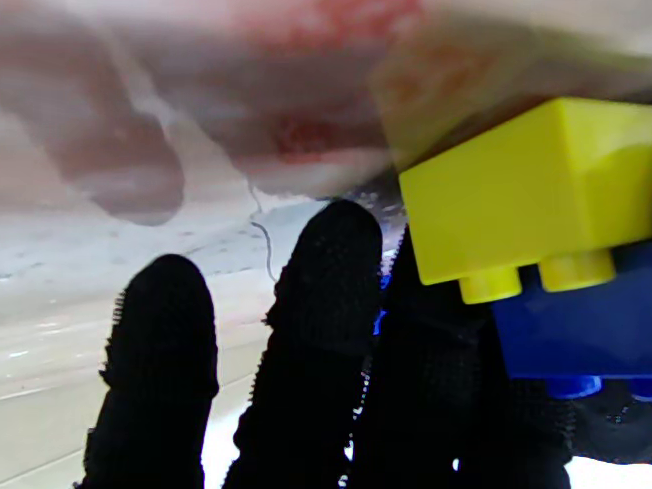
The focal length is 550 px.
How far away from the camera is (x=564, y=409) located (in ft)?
0.342

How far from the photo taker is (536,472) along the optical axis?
0.314ft

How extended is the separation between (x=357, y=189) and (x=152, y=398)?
0.053 m

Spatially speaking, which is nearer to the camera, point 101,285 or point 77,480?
point 101,285

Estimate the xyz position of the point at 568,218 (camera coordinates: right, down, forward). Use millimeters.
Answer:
(33, -4, 73)

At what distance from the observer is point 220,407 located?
1.548 ft

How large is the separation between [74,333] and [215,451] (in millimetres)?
307

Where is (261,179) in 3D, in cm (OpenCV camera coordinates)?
(-0.9, -0.9, 8.1)

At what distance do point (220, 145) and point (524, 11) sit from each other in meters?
0.036

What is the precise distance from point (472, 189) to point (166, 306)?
5.8 centimetres

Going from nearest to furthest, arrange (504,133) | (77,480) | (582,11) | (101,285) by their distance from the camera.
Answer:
(582,11) < (504,133) < (101,285) < (77,480)

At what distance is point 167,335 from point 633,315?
7.8 cm

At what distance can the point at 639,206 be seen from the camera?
0.252ft

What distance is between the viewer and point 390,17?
4.9 centimetres

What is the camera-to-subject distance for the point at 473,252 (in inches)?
3.34

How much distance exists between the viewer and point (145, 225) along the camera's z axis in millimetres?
88

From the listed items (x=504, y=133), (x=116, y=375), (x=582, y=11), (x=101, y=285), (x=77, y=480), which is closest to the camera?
(x=582, y=11)

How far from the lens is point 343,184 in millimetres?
92

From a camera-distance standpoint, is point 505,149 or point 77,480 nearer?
point 505,149

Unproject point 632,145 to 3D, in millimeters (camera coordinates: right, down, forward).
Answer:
(45, -15, 78)

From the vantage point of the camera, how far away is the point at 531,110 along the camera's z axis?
7.5 cm

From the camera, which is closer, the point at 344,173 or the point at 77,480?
the point at 344,173
